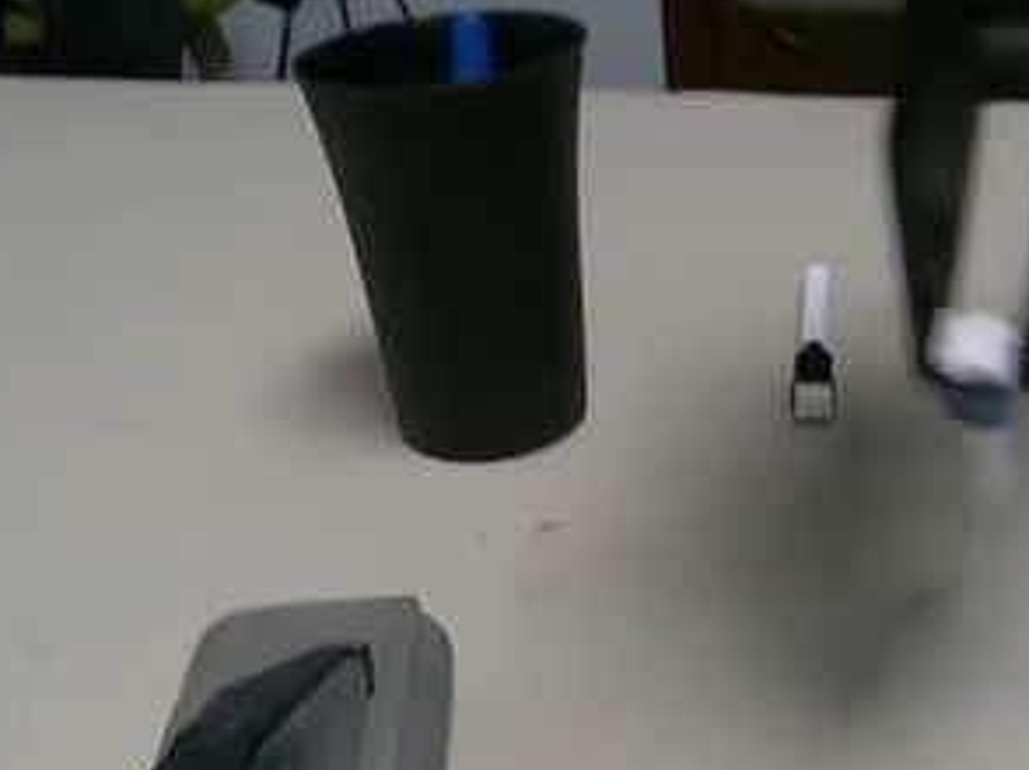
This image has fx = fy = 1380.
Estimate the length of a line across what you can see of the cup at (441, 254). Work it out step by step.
Real span ≈ 13.2 cm
Edges: (441, 15), (441, 456)
Span in the image = 456 - 15 = 441 px
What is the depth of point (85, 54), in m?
1.566
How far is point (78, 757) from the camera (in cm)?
31.6
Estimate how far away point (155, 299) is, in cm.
55.1
